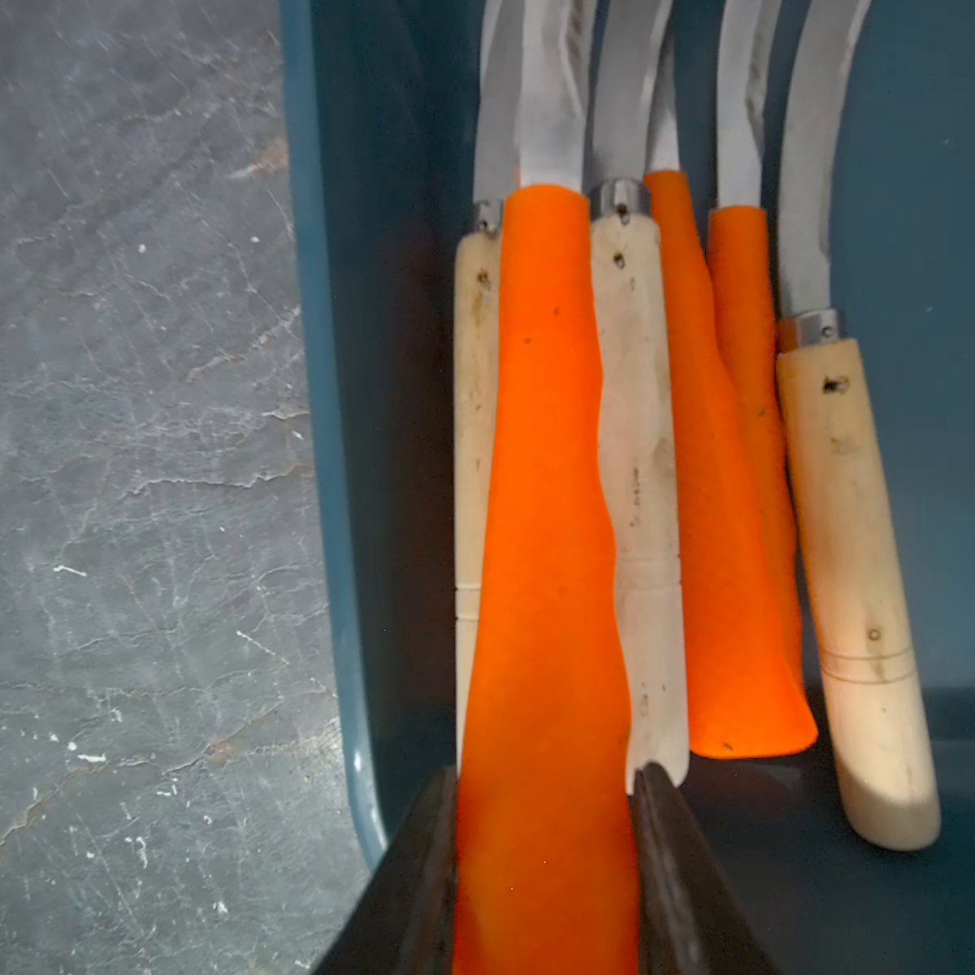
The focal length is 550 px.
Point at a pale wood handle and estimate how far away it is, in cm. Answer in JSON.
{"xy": [832, 438], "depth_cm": 14.1}
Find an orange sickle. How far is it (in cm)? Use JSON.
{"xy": [740, 238], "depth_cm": 14.8}
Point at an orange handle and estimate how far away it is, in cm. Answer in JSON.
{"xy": [545, 841], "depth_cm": 7.6}
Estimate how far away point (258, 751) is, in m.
0.213
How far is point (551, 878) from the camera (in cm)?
7.5
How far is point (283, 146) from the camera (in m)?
0.189
